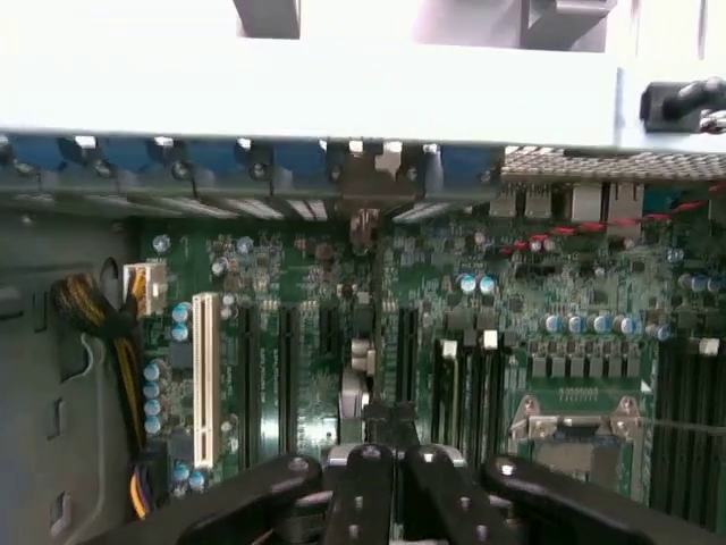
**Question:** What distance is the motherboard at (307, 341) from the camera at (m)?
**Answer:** 0.231

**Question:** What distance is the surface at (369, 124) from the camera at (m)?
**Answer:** 0.079

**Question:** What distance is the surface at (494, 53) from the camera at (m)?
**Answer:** 0.080

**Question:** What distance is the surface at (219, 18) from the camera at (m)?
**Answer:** 0.235

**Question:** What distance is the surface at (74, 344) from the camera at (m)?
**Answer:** 0.180

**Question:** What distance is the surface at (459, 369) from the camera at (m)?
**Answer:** 0.231

